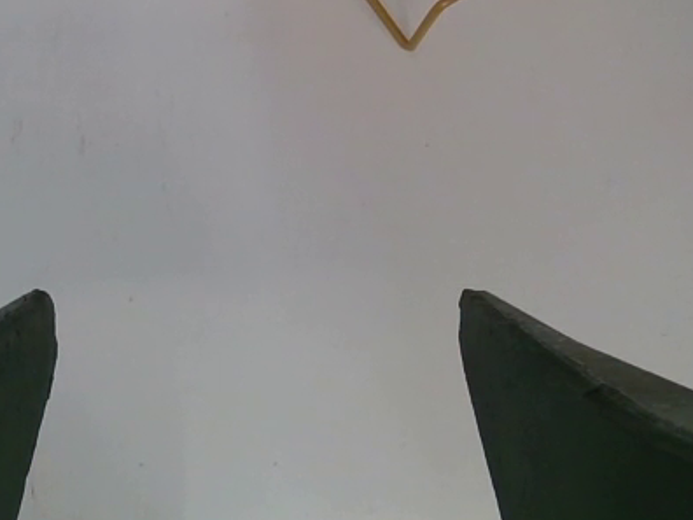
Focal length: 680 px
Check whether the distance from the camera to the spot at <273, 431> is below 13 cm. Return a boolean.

False

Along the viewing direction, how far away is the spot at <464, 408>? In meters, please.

Maybe 0.347 m.

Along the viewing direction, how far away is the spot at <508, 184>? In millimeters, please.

376 mm, roughly.

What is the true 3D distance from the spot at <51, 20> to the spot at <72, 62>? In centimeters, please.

About 2.7 cm.

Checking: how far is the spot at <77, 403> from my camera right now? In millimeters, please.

It's roughly 308 mm from the lens.

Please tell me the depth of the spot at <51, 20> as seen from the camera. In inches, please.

Around 13.3 in.

